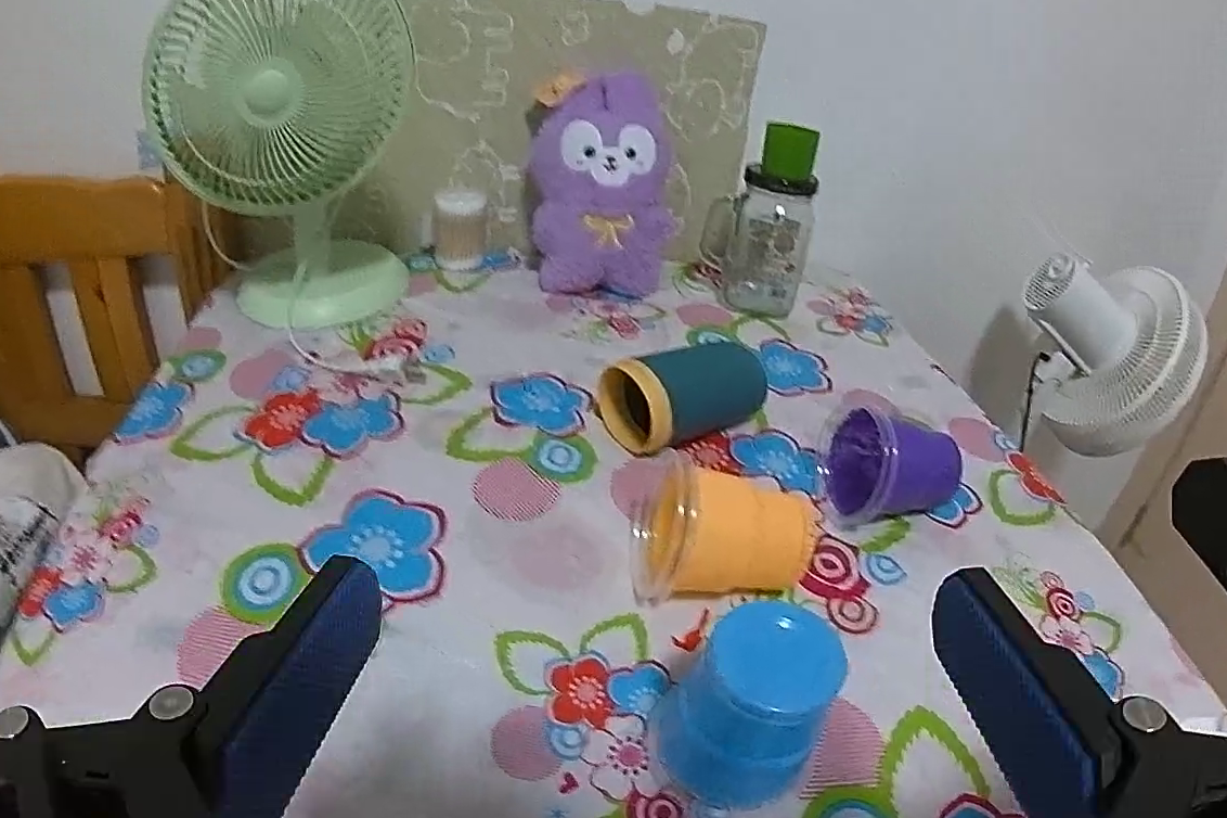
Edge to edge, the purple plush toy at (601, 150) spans 12.1 centimetres.
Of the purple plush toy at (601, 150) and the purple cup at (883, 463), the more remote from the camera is the purple plush toy.
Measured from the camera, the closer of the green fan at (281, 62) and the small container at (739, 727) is the small container.
